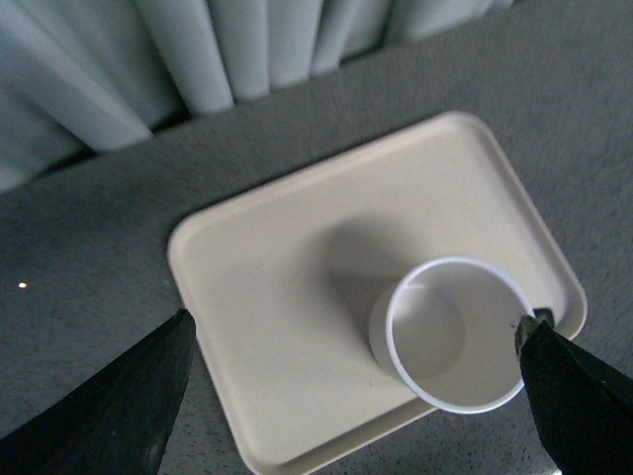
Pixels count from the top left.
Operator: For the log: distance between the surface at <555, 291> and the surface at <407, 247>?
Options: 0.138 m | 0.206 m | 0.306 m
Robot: 0.138 m
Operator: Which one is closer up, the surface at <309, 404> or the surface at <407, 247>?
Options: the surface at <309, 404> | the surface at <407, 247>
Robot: the surface at <309, 404>
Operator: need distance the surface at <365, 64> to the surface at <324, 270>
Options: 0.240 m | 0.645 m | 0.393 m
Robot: 0.240 m
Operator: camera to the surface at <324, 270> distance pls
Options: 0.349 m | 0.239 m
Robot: 0.349 m
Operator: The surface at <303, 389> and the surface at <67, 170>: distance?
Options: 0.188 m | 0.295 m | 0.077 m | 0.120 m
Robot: 0.295 m
